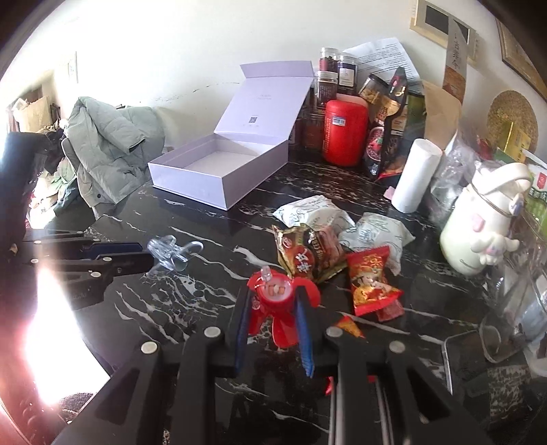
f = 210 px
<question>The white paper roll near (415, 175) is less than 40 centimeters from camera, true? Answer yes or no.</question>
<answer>yes</answer>
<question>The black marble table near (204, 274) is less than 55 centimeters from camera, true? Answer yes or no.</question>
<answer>yes</answer>
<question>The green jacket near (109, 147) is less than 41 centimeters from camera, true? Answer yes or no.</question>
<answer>no</answer>
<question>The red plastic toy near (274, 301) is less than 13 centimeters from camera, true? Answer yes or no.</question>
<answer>yes</answer>
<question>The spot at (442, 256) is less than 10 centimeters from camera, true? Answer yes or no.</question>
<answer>no</answer>
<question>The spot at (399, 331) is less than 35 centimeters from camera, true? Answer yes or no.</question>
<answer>yes</answer>
